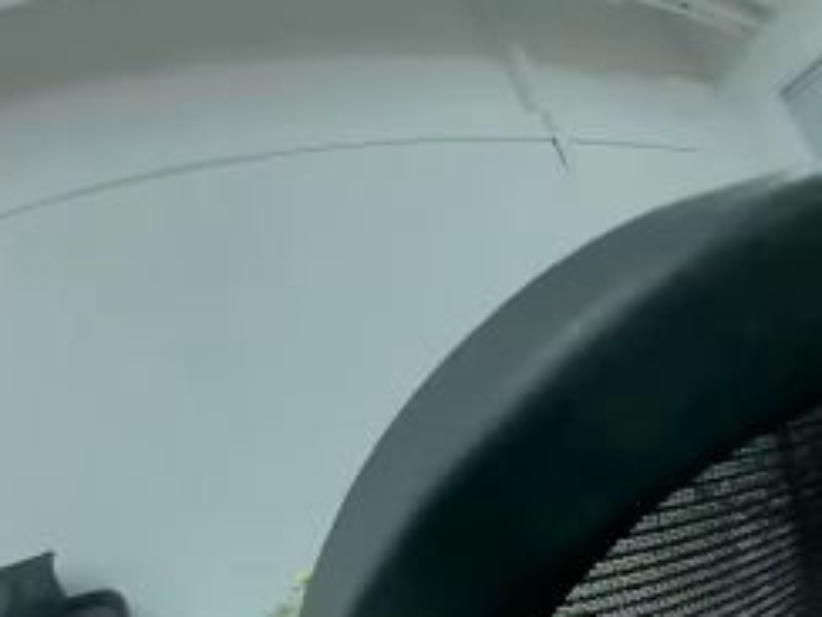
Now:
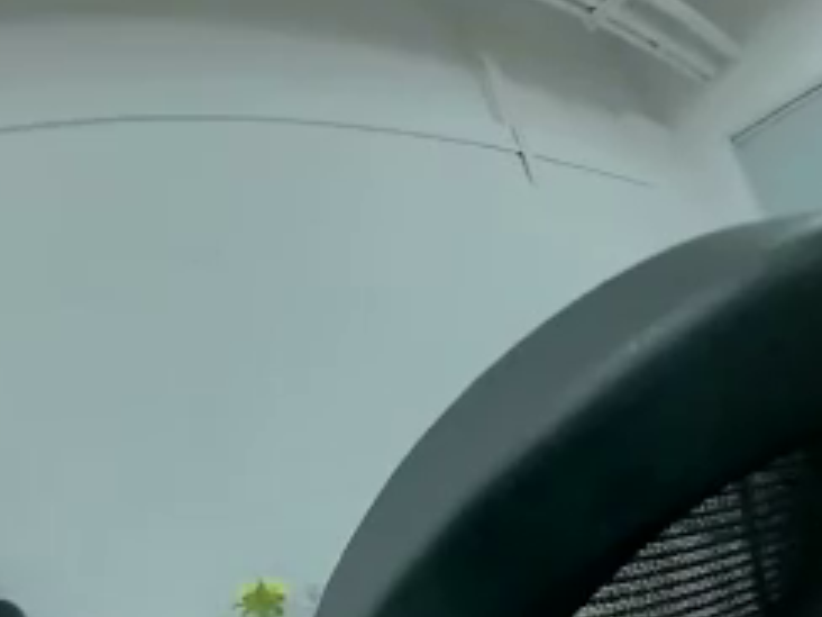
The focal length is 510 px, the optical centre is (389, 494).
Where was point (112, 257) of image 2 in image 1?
[177, 299]
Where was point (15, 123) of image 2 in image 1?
[80, 187]
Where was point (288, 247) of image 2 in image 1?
[329, 270]
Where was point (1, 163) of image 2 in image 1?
[74, 225]
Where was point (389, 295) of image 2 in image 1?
[425, 302]
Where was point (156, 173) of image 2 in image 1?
[207, 217]
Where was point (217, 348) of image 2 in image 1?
[272, 369]
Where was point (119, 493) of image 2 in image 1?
[198, 498]
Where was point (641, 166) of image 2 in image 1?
[687, 133]
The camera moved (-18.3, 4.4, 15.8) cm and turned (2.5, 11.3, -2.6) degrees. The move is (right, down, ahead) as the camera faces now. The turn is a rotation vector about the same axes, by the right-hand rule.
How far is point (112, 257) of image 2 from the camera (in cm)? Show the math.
In image 1: (177, 299)
Lens distortion: too large to triangulate
Depth ≈ 120.2 cm
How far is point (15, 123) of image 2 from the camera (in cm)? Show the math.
In image 1: (80, 187)
Lens distortion: too large to triangulate
Depth ≈ 111.1 cm
